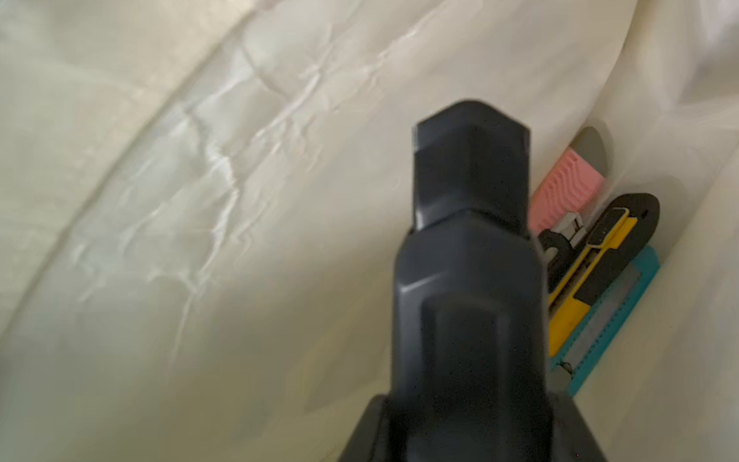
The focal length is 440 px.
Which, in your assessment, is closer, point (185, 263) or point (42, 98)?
point (42, 98)

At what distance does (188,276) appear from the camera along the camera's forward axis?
0.145 meters

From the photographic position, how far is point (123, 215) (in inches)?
4.45

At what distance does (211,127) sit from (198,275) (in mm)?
58

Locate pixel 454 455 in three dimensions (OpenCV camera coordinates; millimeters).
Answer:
(15, 36, 78)

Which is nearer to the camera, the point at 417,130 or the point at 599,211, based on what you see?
the point at 417,130

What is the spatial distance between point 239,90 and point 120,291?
63mm

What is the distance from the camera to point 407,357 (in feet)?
0.254

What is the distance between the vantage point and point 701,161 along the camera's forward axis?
25.0cm

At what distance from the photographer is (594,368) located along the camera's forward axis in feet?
0.962

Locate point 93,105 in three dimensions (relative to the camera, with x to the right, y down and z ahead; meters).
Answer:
(-0.049, -0.022, 0.090)

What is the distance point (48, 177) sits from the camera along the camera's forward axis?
3.81 inches

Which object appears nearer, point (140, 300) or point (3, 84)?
point (3, 84)

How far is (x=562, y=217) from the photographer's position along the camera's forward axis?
0.962ft

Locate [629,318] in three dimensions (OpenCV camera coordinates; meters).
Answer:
(0.178, 0.057, 0.279)

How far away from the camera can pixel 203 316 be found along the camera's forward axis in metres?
0.167

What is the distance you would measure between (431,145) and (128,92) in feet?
0.190

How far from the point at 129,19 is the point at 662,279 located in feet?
1.014

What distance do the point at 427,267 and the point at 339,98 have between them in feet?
0.214

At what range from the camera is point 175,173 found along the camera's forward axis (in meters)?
0.110

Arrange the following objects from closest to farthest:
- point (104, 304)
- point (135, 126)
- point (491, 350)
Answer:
point (491, 350) < point (135, 126) < point (104, 304)

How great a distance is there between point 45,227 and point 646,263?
304 millimetres

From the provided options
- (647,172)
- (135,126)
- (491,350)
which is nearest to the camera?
(491,350)
